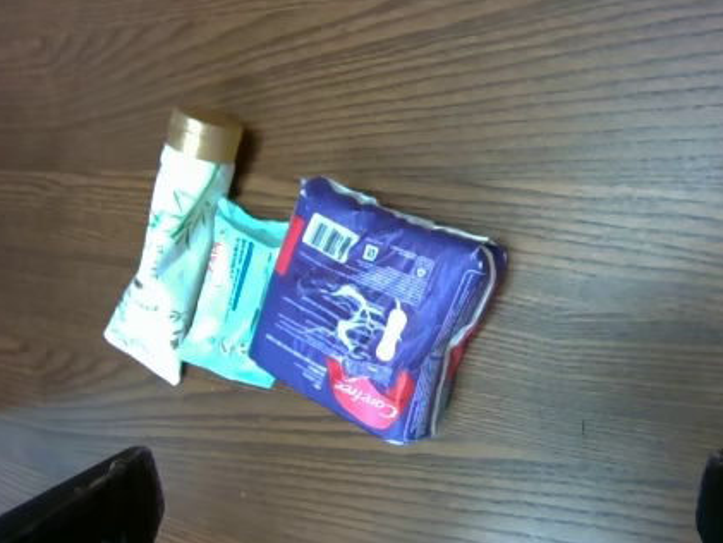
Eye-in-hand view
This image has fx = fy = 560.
1. Which way, right or left in the camera view, would the green packet seen at (215, 346) need to slide to close the horizontal gap with the purple packet seen at (387, 277)?
right
2. From the camera's view, can you rule out the purple packet seen at (387, 277) being to the right of the green packet seen at (215, 346)?
no
